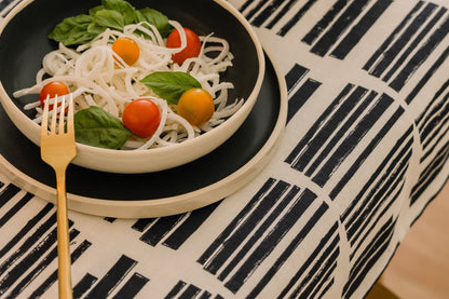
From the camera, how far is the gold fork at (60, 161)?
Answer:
Approximately 824 millimetres.
